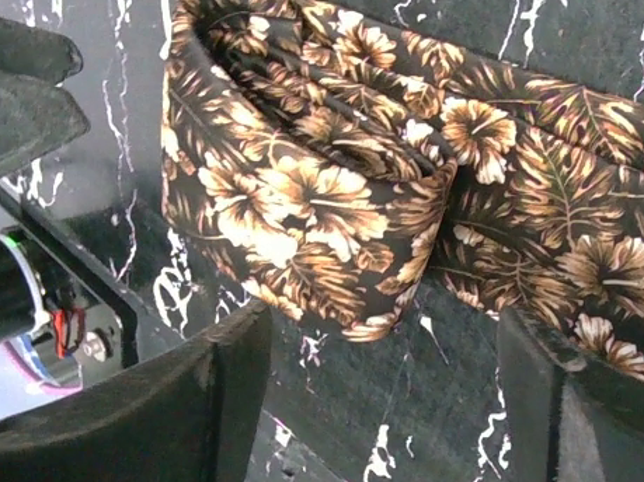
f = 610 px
Question: how far pixel x=511, y=254 from pixel x=257, y=269
Report lengths in cm. A rough figure will do. Format: JSON
Answer: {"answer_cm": 7}

Question: how far pixel x=178, y=401 from pixel x=473, y=196
Report lengths in cm. A rough figure will do. Format: JSON
Answer: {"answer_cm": 10}

Question: how far pixel x=476, y=202 from pixel x=35, y=63
Report lengths in cm. A rough figure will do. Format: JSON
Answer: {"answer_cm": 18}

Question: Can you tell how far pixel x=476, y=202 is from the camera? Report lengths in cm. A rough figure will do. Format: JSON
Answer: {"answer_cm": 16}

Question: Give me the range from the camera to pixel x=35, y=63. Report lengths in cm. A rough figure will do. Format: JSON
Answer: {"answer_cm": 24}

Question: Give me the range from the camera to pixel x=473, y=196. Report lengths in cm. A rough figure will do. Format: JSON
Answer: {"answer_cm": 16}

Question: Estimate the camera's range to pixel x=511, y=254. Report lengths in cm. A rough figure will do. Format: JSON
Answer: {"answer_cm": 16}

Question: Which is the far one, pixel x=178, y=401 or pixel x=257, y=269? Format: JSON
Answer: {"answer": "pixel x=257, y=269"}

